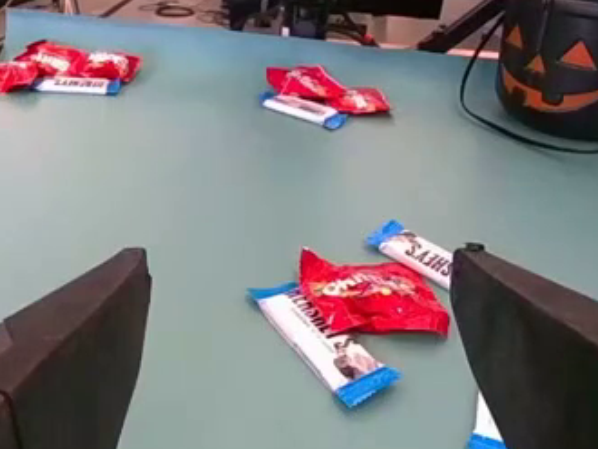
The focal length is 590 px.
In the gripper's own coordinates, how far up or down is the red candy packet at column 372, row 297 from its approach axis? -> down: 4.8 in
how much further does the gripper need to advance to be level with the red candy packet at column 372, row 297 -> 7.4 in
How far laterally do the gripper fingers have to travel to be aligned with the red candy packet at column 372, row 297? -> right: 2.3 in
